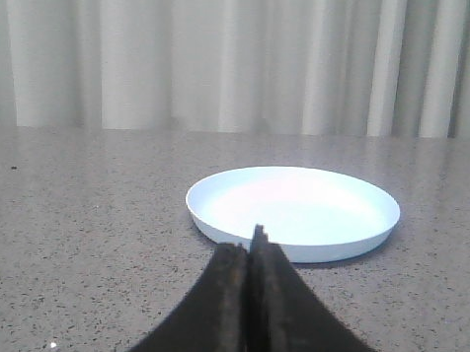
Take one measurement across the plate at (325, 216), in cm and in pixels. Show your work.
Actual size ≈ 17.4 cm
Edges: (192, 214), (399, 214)
Size in pixels = 399 - 192 = 207 px
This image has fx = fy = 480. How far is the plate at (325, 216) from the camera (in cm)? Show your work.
Depth = focal length · actual size / size in pixels = 480 · 17.4 / 207 = 40.3 cm
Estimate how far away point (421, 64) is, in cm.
75.9
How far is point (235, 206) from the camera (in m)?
0.454
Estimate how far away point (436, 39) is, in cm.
73.6
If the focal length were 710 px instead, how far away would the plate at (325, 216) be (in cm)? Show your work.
Depth = focal length · actual size / size in pixels = 710 · 17.4 / 207 = 59.7 cm
